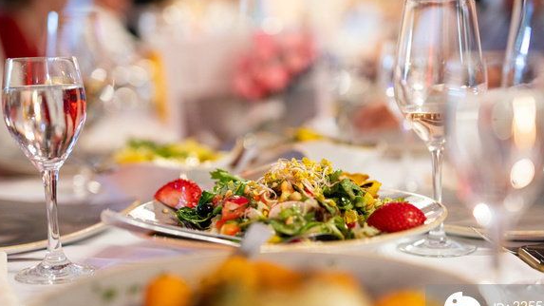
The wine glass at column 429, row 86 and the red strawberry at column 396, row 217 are 13.0 cm apart.
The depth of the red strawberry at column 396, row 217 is 74.5 cm.
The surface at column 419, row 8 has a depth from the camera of 81.0 cm.
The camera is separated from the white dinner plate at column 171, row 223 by 81.0 cm.
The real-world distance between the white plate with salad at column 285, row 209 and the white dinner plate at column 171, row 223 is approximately 10.9 cm.
